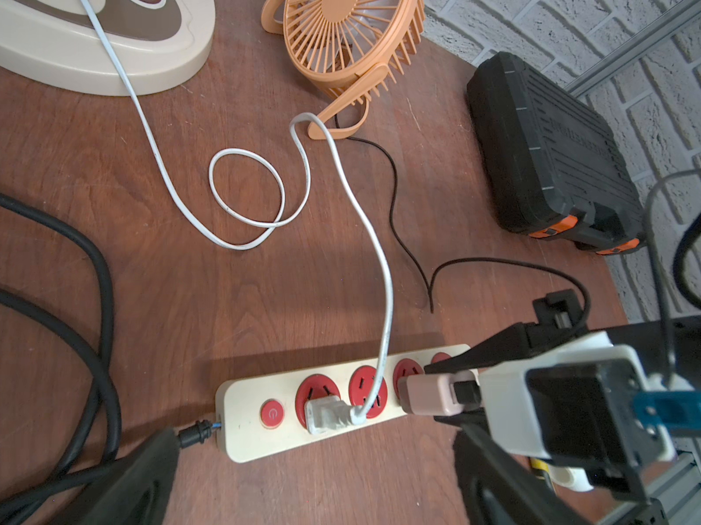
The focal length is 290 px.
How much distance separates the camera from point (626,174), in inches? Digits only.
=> 24.0
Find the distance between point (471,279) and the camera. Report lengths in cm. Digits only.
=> 38.9
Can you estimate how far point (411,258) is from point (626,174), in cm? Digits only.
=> 53.6
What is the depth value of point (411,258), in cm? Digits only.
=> 34.0
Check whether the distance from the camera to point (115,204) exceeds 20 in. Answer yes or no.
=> no
